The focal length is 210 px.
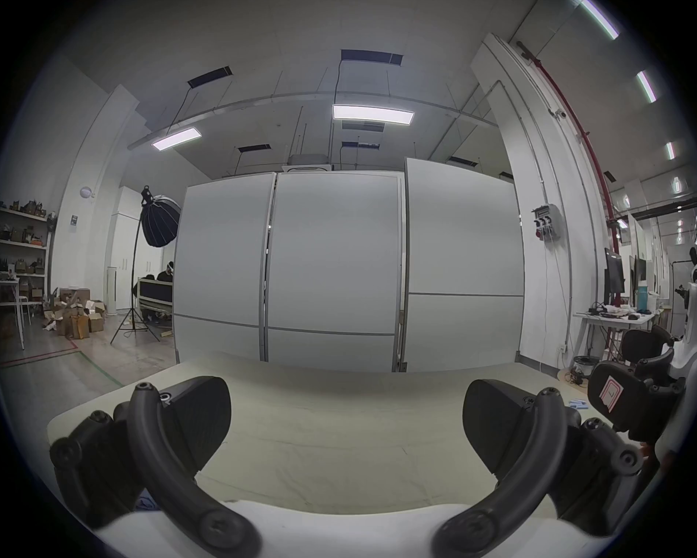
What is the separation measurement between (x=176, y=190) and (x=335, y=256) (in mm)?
8214

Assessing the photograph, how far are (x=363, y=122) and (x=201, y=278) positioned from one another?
584.6cm

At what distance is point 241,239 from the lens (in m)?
1.458

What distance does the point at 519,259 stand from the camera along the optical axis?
1457 mm

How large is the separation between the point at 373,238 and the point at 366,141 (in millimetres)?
5973

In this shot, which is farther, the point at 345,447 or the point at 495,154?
the point at 495,154

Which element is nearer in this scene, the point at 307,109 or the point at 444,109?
the point at 444,109

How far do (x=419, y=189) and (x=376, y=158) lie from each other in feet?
21.209

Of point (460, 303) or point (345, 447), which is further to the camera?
point (460, 303)

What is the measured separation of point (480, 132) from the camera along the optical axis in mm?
4182

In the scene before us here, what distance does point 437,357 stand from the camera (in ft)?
4.626

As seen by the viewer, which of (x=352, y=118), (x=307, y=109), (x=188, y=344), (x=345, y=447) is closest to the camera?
(x=345, y=447)

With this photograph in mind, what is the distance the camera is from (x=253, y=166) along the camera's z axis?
679.0cm

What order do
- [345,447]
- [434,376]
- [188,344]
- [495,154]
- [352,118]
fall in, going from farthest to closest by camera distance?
[495,154], [352,118], [188,344], [434,376], [345,447]

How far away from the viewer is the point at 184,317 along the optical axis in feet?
4.702

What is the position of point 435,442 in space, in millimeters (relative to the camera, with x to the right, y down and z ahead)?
(260, 490, 466)

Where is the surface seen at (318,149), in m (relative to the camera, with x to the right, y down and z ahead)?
(-1.013, -4.392, 6.186)

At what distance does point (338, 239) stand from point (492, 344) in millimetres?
1517

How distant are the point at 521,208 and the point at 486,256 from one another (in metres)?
1.490

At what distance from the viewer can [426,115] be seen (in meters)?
4.240

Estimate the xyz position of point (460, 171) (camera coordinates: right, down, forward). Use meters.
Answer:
(0.970, -0.930, 1.481)

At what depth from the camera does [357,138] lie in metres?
5.650

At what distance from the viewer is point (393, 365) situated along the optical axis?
1.423m
